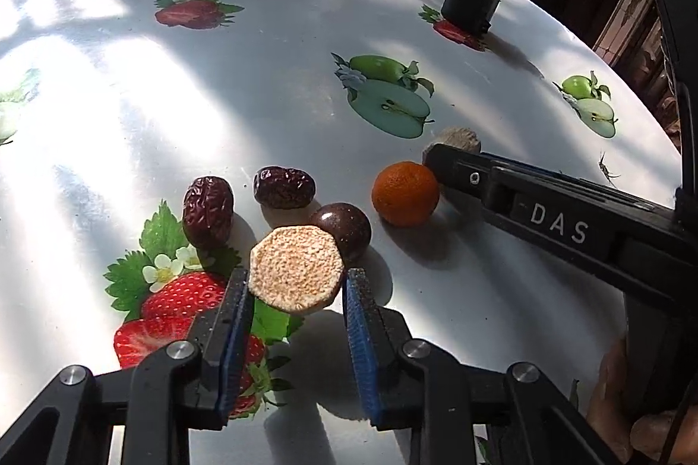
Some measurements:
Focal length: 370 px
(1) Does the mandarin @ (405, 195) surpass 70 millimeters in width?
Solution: No
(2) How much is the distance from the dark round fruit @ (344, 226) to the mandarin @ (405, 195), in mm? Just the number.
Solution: 33
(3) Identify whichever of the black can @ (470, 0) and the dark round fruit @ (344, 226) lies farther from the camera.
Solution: black can
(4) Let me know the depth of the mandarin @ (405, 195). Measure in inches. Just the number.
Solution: 6
